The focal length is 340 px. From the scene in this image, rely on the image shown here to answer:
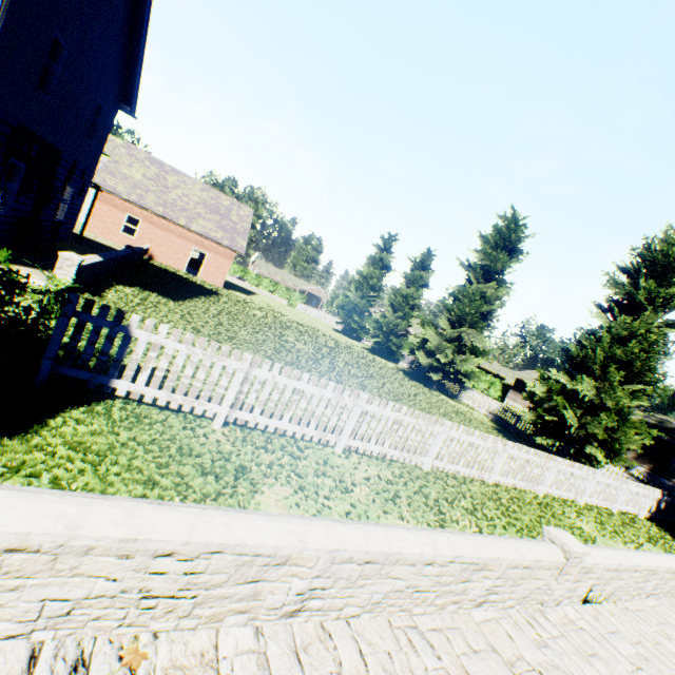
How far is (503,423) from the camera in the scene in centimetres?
2217

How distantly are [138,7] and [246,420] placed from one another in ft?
54.2

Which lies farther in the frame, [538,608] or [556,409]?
[556,409]

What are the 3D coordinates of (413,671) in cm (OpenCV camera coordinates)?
(66, 289, 292)

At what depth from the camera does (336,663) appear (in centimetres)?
269

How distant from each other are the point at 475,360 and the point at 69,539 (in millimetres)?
22937

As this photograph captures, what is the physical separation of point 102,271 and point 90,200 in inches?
1065

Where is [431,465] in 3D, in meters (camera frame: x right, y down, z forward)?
(2.25, 3.06, 8.05)

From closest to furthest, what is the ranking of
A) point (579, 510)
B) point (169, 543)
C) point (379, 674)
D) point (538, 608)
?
point (169, 543) → point (379, 674) → point (538, 608) → point (579, 510)

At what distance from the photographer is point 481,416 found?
2286 centimetres

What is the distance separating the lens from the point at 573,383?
15664mm

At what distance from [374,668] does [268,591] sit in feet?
3.73

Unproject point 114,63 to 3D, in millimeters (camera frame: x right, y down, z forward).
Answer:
(-8742, -10726, 13227)

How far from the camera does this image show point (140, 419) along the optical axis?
4.86 m

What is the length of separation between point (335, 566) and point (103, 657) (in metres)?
1.64

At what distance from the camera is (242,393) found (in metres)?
5.76

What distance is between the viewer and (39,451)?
3.47 metres

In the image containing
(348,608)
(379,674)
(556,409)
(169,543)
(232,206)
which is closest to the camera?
(169,543)

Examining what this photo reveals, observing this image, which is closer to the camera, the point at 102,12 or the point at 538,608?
the point at 538,608

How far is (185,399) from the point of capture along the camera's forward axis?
17.6 feet

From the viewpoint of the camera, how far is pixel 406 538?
129 inches

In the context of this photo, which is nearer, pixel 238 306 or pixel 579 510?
pixel 579 510

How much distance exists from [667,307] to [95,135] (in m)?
25.9
